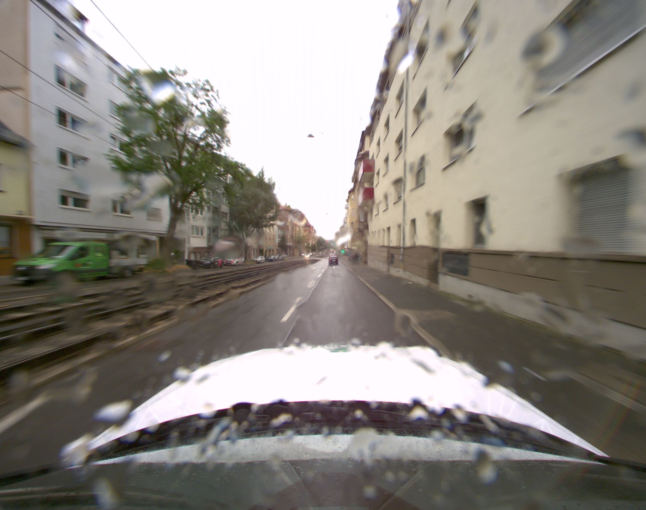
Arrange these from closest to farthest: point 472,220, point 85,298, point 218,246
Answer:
point 472,220 → point 85,298 → point 218,246

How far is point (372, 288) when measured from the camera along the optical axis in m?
10.5

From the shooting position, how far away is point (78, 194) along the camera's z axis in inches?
684

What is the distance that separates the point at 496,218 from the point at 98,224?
2542cm

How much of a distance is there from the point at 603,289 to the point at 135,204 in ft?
95.3

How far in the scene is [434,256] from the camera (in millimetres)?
10312

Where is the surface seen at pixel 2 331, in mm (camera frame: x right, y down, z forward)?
(-6285, 1482, 4667)

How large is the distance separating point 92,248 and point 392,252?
18.3m

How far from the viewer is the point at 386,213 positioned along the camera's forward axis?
751 inches

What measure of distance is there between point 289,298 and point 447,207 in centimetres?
650

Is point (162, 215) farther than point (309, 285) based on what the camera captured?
Yes

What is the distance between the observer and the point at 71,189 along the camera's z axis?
16.9m

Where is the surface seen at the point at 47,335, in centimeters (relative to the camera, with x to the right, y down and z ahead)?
(-557, 161, 480)

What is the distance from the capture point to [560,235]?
4409 millimetres

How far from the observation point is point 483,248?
6.69m

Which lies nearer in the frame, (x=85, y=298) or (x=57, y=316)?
(x=57, y=316)

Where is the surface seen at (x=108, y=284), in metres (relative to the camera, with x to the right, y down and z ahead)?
(-11.39, 1.57, 12.59)

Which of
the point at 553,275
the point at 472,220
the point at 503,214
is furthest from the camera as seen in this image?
the point at 472,220

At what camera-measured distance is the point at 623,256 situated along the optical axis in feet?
10.8

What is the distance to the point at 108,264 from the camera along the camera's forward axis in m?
14.9

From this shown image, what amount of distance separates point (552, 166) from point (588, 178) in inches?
22.0

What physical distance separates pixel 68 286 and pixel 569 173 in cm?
1985

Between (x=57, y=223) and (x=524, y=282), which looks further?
(x=57, y=223)
